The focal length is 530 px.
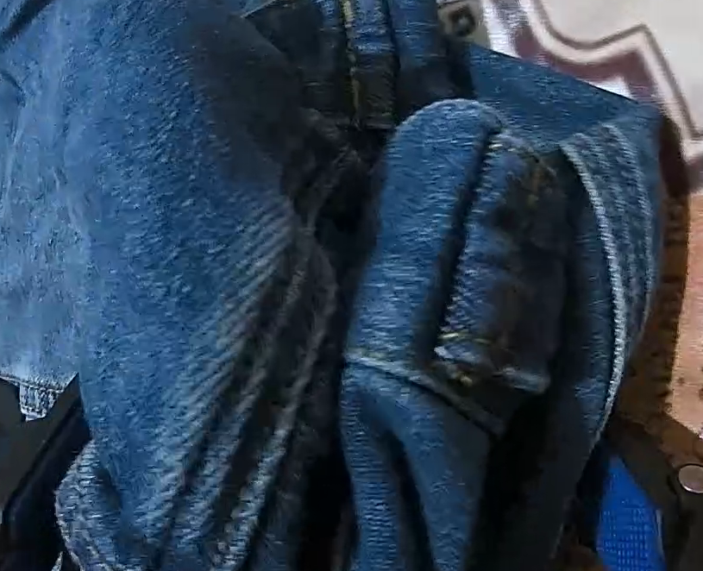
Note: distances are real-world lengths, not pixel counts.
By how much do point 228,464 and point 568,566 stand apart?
2.99 inches

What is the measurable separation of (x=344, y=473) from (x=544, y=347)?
0.036 metres

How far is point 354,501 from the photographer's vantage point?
76 millimetres

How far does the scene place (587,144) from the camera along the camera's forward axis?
0.268 feet

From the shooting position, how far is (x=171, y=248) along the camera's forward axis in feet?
0.235

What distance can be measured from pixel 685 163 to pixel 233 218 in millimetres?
85

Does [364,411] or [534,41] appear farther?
[534,41]

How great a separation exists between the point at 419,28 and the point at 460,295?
0.213 ft

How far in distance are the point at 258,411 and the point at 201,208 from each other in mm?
29

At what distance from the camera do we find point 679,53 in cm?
8.9

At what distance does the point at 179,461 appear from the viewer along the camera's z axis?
68 millimetres

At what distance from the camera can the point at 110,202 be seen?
0.245 ft

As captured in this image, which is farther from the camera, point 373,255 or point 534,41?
point 534,41

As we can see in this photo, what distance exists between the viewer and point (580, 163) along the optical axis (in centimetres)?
8.0

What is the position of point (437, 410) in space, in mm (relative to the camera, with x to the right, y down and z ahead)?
(12, 17, 71)

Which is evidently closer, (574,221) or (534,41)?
(574,221)

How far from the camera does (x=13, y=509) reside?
6.6cm

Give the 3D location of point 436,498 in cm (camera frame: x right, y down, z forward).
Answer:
(1.2, 3.1, 7.2)

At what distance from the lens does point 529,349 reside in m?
0.076

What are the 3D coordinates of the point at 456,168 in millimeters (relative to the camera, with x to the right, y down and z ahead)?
(15, -17, 76)
